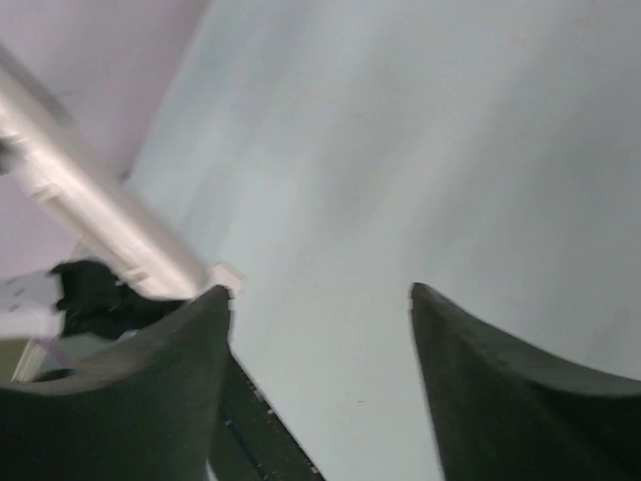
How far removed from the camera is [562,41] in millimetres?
341

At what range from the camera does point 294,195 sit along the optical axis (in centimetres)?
49.2

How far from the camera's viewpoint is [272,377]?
0.471 metres

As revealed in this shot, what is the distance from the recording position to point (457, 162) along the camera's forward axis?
380mm

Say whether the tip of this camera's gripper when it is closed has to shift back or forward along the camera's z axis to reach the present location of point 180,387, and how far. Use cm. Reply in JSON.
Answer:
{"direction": "back", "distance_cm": 5.4}

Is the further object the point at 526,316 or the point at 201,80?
the point at 201,80

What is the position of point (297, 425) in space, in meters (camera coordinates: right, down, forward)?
(-0.023, 0.190, 0.441)

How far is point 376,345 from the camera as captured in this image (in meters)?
0.401

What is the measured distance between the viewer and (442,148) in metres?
0.390

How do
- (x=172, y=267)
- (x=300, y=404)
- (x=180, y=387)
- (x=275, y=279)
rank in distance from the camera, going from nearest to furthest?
(x=180, y=387), (x=172, y=267), (x=300, y=404), (x=275, y=279)

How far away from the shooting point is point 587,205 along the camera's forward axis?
1.027 feet

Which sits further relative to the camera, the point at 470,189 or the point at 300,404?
the point at 300,404

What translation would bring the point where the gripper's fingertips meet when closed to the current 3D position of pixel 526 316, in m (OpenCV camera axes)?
(0.157, 0.040, 0.177)

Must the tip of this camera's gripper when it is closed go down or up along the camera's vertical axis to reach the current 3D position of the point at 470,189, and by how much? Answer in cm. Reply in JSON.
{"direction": "up", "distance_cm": 6.1}

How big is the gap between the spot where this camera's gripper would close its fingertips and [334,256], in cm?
29.7

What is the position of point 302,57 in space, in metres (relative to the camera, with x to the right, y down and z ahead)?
(-0.021, -0.220, 0.519)

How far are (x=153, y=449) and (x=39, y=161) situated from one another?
5.24 inches

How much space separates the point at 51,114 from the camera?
6.62 inches

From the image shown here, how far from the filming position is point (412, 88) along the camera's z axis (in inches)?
16.51

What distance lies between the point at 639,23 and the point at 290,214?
347 mm

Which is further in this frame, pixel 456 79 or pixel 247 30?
pixel 247 30

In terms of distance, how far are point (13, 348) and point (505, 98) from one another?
981 mm

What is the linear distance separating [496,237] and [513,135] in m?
0.086

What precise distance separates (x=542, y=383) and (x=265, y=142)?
0.503 m

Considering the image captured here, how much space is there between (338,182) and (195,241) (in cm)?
24.1

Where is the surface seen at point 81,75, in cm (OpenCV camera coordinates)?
(-37.2, -25.6, 66.6)

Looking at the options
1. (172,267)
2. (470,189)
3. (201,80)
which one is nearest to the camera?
(172,267)
